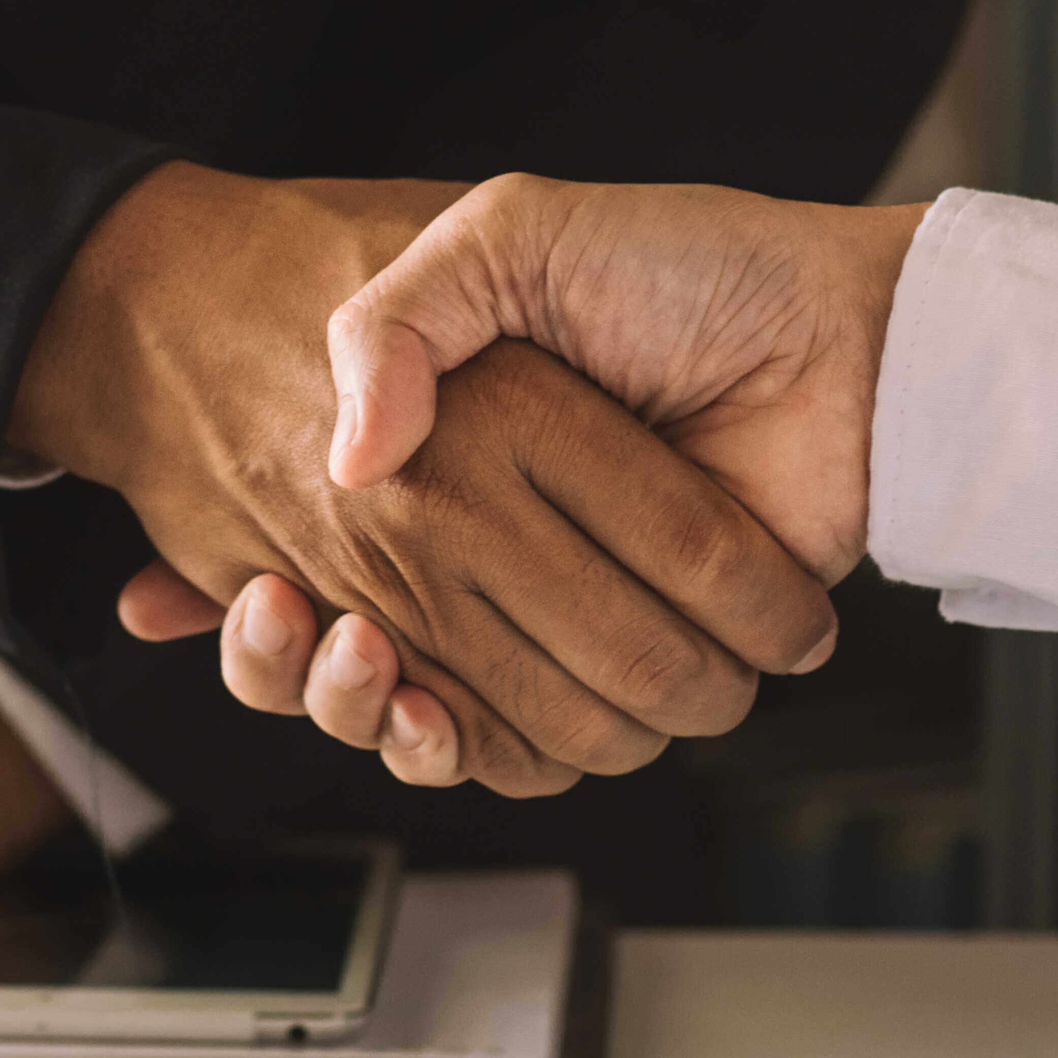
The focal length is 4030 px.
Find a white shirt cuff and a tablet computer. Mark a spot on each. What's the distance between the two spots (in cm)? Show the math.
White shirt cuff: pixel (1039, 410), depth ≈ 87.5 cm
Tablet computer: pixel (99, 951), depth ≈ 93.9 cm
Offset across the image ≈ 24.1 cm
Depth offset = 93.9 - 87.5 = 6.4 cm
Straight-line distance = √(offset across the image² + depth offset²) = √(24.1² + 6.4²) = 24.9 cm
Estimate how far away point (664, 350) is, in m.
0.922
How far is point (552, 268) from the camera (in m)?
0.915
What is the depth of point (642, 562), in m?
0.934
